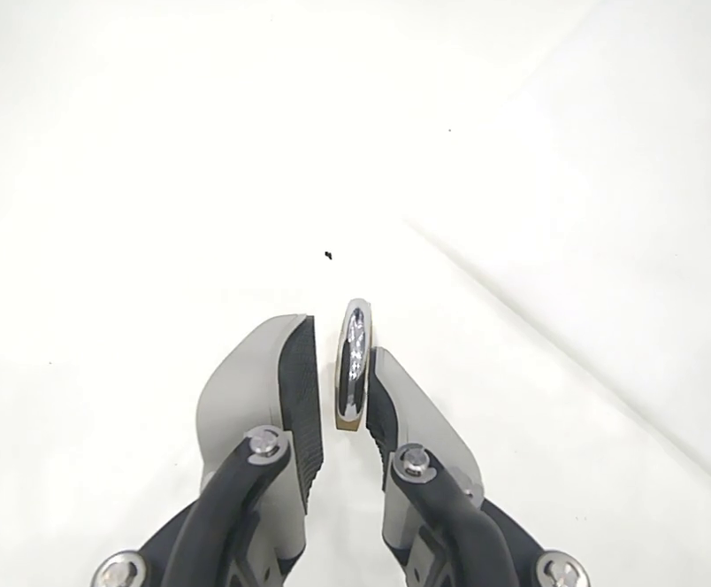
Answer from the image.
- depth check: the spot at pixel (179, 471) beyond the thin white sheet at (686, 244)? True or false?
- False
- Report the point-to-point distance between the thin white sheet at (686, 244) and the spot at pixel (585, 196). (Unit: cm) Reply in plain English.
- Roughly 4.9 centimeters in a straight line.
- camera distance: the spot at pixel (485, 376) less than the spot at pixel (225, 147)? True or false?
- True
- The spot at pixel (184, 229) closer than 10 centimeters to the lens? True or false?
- False
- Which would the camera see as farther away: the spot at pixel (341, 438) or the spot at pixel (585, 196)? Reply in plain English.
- The spot at pixel (585, 196) is further away.
